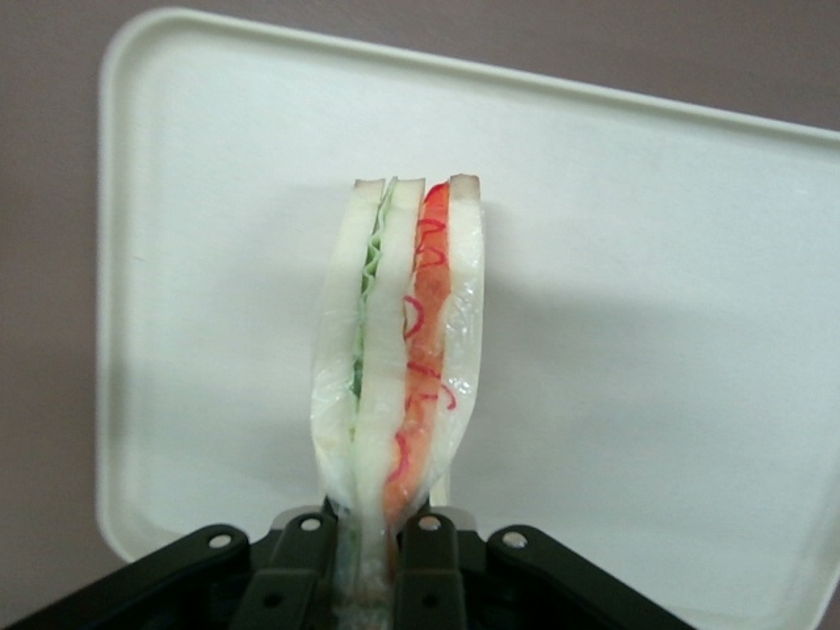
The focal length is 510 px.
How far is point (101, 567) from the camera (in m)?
0.278
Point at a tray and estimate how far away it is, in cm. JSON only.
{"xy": [684, 328], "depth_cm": 23.9}
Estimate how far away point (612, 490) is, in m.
0.261
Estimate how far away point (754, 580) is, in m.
0.274
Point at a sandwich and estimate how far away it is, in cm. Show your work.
Pixel: (400, 356)
Edges: (311, 394), (472, 408)
Apparent size = √((472 − 311)² + (408 − 394)²) = 162 px
True size ≈ 4.1 cm
Distance from the camera = focal length × true size ÷ apparent size = 510 × 4.1 ÷ 162 = 12.9 cm
